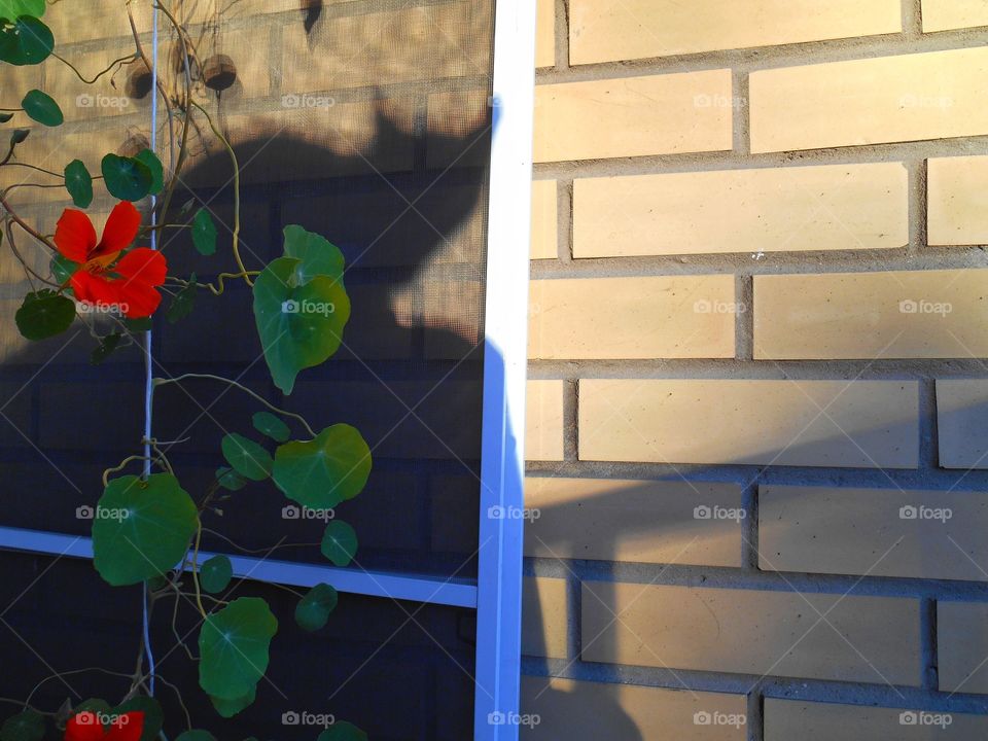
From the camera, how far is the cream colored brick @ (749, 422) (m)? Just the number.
0.727

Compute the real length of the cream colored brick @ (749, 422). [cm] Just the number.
22.2

